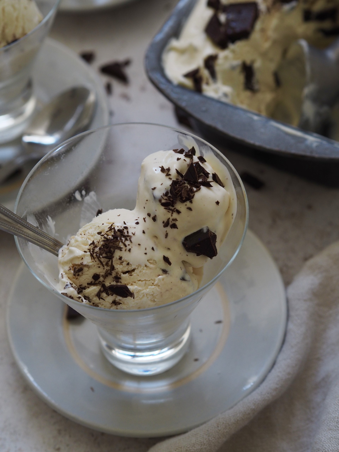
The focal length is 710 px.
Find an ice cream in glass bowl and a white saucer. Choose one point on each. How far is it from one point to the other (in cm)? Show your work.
Ice cream in glass bowl: at (134, 233), depth: about 33.1 cm
White saucer: at (167, 394), depth: about 36.5 cm
Gap across the image: about 8.4 cm
Depth gap = 36.5 - 33.1 = 3.4 cm
Straight-line distance = sqrt(gap across the image^2 + depth gap^2) = sqrt(8.4^2 + 3.4^2) = 9.1 cm
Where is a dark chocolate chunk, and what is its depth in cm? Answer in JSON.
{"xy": [240, 20], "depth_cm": 45.3}
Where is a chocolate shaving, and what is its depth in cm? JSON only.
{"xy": [201, 243], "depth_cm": 32.3}
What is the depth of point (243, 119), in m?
0.407
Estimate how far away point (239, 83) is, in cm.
46.2
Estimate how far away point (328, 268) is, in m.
0.400
